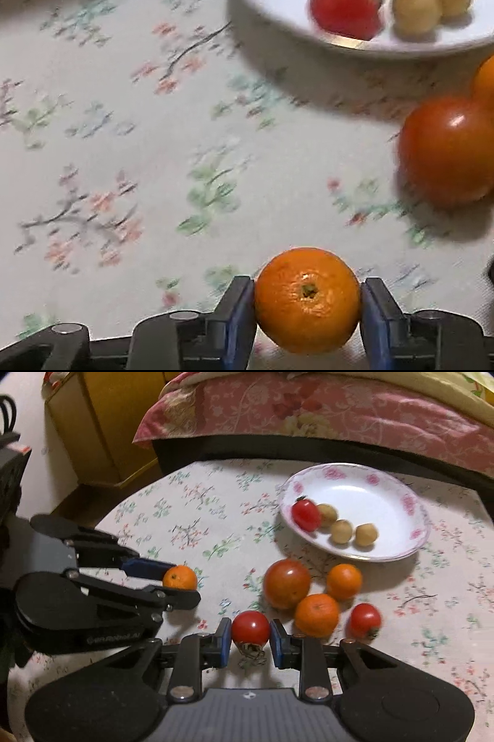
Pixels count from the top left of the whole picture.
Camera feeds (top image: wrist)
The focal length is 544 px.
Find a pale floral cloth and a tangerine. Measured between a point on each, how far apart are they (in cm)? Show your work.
Pale floral cloth: pixel (38, 140), depth ~ 23.7 cm
Tangerine: pixel (307, 299), depth ~ 13.9 cm
Difference in the image plane ~ 13.9 cm
Depth difference = 23.7 - 13.9 = 9.8 cm
Total distance = sqrt(difference in the image plane**2 + depth difference**2) = sqrt(13.9**2 + 9.8**2) = 17.0 cm
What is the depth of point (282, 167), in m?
0.232
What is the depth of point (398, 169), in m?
0.232
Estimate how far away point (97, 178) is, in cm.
22.6
